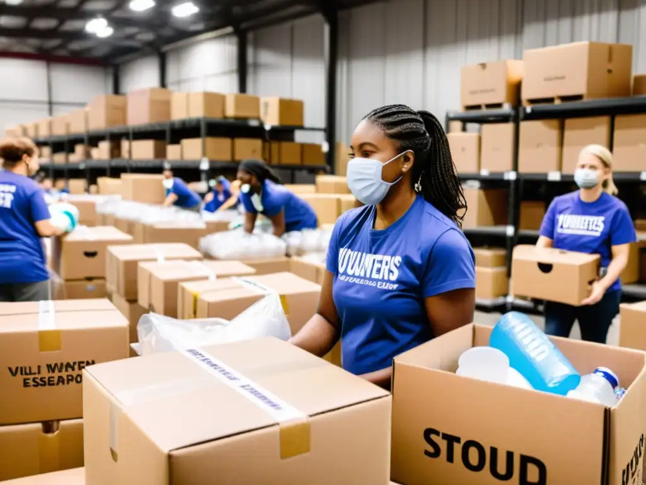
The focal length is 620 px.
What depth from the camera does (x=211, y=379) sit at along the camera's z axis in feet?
3.35

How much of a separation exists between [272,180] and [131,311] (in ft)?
6.05

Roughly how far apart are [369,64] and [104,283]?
711cm

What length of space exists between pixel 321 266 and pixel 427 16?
256 inches

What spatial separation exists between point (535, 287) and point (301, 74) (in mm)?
8839

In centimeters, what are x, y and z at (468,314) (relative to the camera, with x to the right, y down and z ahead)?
(35, 18, 151)

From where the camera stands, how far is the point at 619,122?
4.98 meters

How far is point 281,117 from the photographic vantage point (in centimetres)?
858

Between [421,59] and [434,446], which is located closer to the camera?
[434,446]

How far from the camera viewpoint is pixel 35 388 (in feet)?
6.16

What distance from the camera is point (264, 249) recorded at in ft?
13.6

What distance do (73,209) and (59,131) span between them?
437 inches

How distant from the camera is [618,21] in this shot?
661 centimetres

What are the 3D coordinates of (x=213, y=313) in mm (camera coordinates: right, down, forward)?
(-443, 287, 2498)

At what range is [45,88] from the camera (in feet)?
59.6

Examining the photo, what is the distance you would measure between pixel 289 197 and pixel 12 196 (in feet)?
6.58

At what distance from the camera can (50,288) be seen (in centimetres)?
375

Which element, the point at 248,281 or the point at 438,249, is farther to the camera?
the point at 248,281

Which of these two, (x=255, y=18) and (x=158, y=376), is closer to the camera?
(x=158, y=376)

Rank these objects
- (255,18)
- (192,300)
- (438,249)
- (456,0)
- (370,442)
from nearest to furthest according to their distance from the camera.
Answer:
(370,442) < (438,249) < (192,300) < (456,0) < (255,18)

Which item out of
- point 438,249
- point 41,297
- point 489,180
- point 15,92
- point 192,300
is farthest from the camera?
point 15,92

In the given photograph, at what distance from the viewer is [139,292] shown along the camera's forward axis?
10.8 ft

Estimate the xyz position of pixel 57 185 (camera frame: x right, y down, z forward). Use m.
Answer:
(-6.14, -1.32, 14.30)
